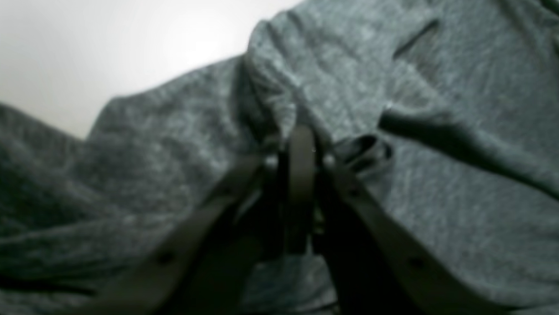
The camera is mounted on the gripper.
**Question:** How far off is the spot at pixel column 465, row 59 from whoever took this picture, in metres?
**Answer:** 0.213 m

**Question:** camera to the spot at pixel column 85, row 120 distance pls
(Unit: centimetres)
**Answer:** 11.7 cm

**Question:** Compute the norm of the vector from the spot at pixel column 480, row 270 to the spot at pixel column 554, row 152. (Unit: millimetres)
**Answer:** 134 mm

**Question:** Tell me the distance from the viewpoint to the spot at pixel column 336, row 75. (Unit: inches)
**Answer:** 5.9 in

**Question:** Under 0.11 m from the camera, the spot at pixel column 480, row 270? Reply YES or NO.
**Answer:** NO

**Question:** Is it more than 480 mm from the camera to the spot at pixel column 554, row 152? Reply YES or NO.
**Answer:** NO

